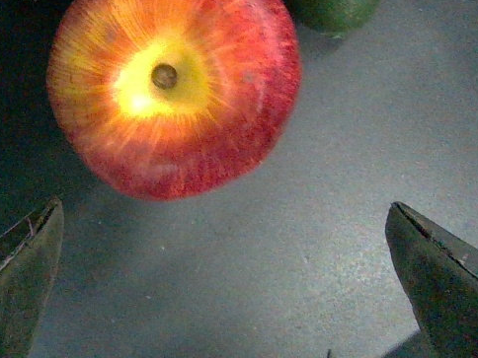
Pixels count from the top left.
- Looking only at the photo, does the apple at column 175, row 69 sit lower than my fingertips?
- no
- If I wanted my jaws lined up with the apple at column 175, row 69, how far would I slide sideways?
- left: 1.2 centimetres
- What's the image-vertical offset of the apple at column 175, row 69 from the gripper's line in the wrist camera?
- up: 3.0 centimetres
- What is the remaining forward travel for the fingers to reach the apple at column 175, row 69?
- about 2.4 centimetres
